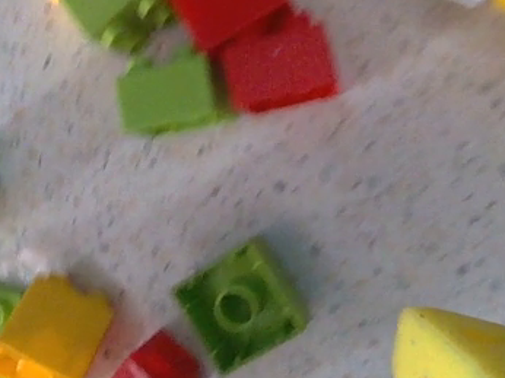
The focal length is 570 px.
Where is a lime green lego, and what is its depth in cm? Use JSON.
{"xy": [244, 308], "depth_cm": 18.2}
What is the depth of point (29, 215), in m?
0.228
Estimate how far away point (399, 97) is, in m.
0.188
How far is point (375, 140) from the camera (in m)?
0.190
